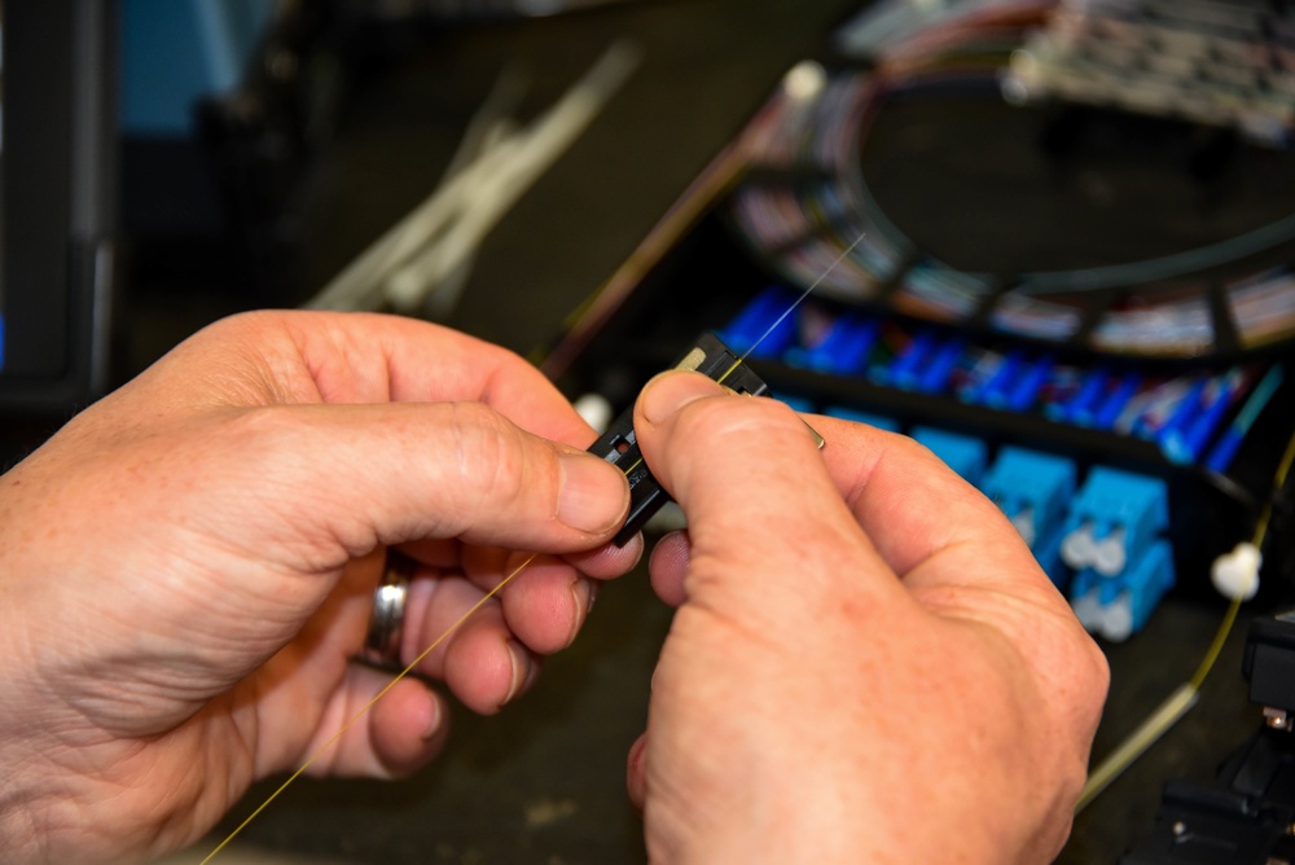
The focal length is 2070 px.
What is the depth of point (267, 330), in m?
0.361
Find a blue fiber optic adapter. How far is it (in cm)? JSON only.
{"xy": [1114, 521], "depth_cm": 38.6}
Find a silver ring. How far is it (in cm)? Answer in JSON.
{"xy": [389, 613], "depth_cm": 38.4}
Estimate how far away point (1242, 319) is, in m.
0.429
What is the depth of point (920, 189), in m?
0.497
